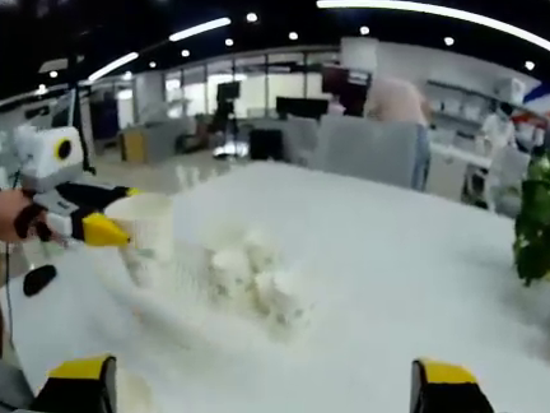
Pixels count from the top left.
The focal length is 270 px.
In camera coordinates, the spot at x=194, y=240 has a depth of 59.8 centimeters.
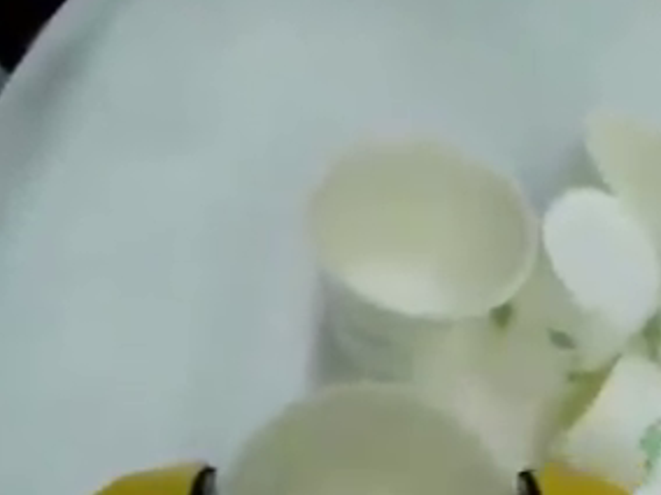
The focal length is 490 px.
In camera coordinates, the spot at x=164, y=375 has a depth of 19.9 centimeters.
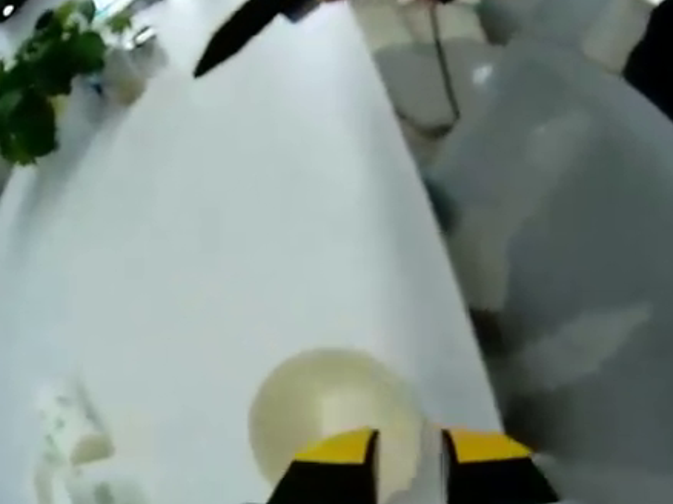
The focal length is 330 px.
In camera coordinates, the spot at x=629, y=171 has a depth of 11.6 centimeters.
